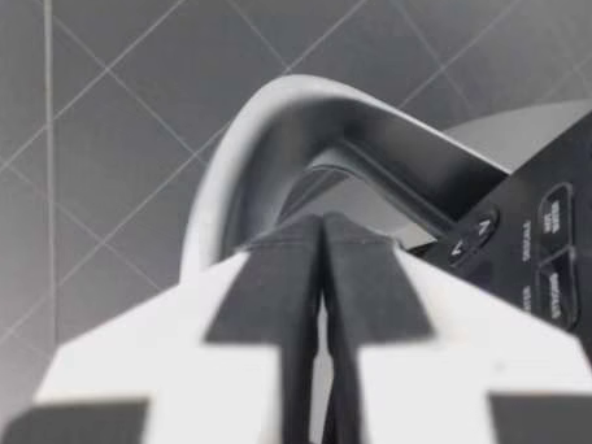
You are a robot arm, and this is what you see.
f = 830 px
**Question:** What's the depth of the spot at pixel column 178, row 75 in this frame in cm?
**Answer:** 30.7 cm.

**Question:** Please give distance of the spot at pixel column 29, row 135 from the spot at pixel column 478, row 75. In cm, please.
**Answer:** 18.2 cm.

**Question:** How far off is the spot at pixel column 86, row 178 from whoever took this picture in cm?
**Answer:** 31.3 cm.

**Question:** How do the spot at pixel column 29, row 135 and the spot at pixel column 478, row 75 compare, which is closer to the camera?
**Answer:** The spot at pixel column 29, row 135.

